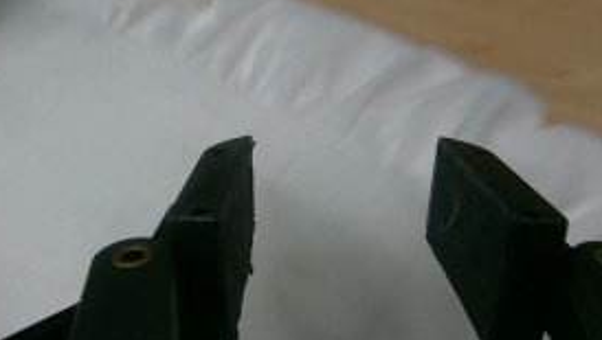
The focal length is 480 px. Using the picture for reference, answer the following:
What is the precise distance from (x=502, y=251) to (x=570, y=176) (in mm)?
157

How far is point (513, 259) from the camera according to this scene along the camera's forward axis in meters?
0.074

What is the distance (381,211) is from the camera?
20.1 cm

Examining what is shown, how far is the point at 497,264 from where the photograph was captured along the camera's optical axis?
0.076 meters

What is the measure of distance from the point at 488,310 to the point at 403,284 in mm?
104

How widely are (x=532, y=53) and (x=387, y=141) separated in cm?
11.0

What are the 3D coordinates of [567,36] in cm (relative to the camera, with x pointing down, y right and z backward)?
(-7.7, 15.3, -27.2)

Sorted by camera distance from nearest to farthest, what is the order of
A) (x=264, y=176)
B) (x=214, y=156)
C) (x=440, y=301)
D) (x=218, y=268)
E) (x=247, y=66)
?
(x=218, y=268)
(x=214, y=156)
(x=440, y=301)
(x=264, y=176)
(x=247, y=66)

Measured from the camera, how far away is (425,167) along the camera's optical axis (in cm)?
21.4

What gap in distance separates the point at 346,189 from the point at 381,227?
0.024m

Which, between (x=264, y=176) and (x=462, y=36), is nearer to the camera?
(x=264, y=176)

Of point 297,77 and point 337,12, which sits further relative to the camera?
point 337,12

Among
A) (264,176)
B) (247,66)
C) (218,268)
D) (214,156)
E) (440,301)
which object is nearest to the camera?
(218,268)

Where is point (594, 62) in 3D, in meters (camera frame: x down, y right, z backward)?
(-0.058, 0.158, -0.256)

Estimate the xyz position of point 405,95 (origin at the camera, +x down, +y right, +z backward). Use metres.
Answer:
(-0.039, 0.054, -0.245)

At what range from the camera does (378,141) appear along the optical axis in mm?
227

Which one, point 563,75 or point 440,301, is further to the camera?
point 563,75

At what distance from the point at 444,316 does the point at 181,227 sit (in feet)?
0.427

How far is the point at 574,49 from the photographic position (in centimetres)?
26.4

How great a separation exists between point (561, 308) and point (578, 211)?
0.468 ft

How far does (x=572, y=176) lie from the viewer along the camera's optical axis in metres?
0.206

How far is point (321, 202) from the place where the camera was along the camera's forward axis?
0.207 m

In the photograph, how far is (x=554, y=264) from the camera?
73mm
